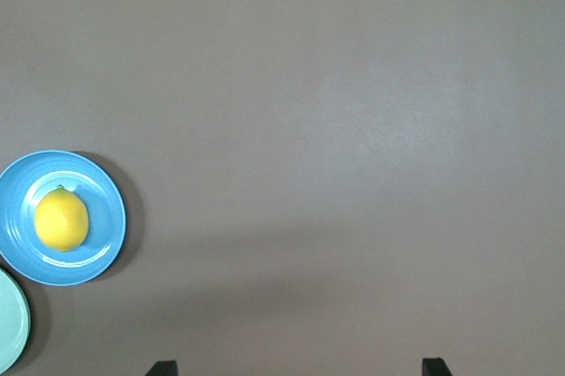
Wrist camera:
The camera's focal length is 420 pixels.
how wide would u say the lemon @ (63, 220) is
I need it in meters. I'd put it at 0.076m.
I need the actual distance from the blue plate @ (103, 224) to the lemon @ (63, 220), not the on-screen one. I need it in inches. Straight line: 2.3in.
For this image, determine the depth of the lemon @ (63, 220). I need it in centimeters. The camera is 55.4cm from the lemon @ (63, 220).
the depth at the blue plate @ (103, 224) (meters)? Around 0.604m.
